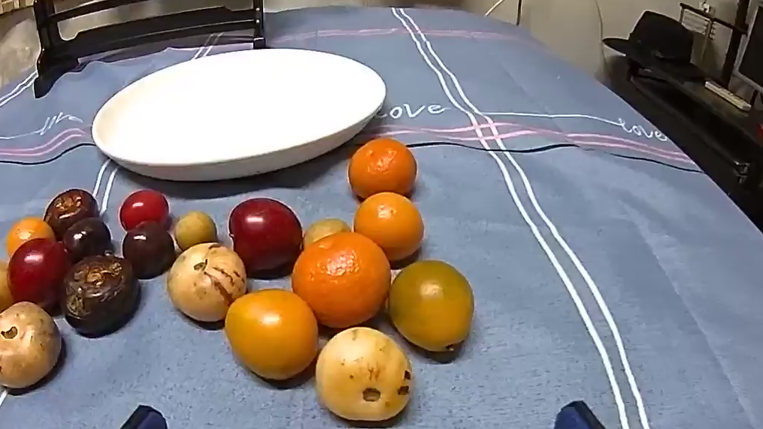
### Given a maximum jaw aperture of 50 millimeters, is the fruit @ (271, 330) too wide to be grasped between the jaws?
No

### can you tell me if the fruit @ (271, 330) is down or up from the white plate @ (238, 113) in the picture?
Down

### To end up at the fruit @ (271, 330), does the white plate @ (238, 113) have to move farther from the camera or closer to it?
Closer

